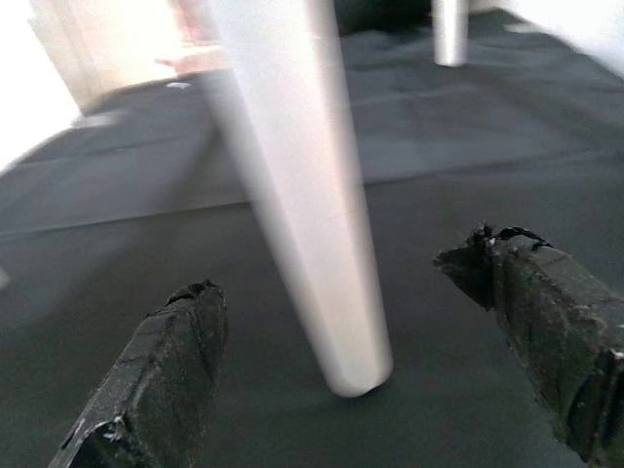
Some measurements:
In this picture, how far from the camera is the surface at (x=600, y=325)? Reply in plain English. The surface at (x=600, y=325) sits 0.063 m from the camera.
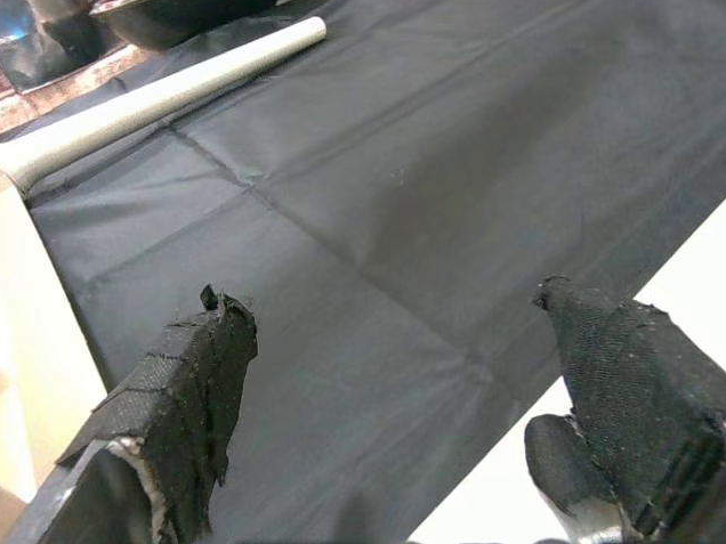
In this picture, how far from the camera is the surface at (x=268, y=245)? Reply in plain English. The surface at (x=268, y=245) sits 0.281 m from the camera.
